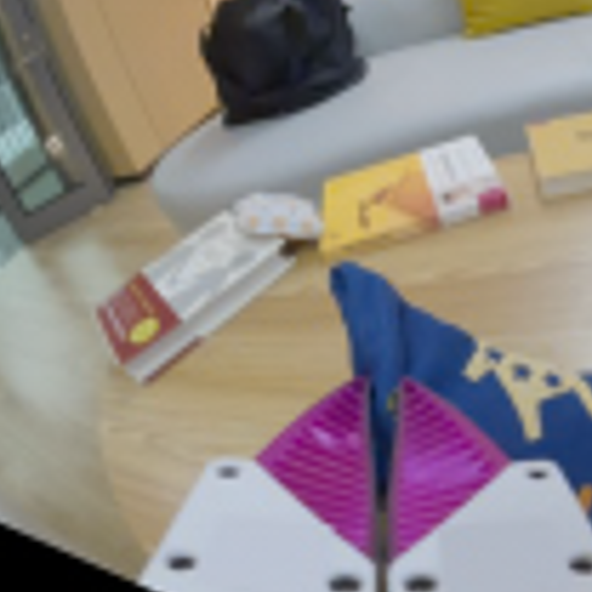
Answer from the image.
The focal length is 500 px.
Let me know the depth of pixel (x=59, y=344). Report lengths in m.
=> 1.621 metres
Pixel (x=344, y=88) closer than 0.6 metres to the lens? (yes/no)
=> No
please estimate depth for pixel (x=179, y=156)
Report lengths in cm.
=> 123.4 centimetres
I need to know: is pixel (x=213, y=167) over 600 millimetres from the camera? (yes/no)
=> Yes
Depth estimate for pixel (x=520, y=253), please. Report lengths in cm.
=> 41.6 centimetres
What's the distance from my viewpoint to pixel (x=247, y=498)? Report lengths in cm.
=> 9.5 centimetres
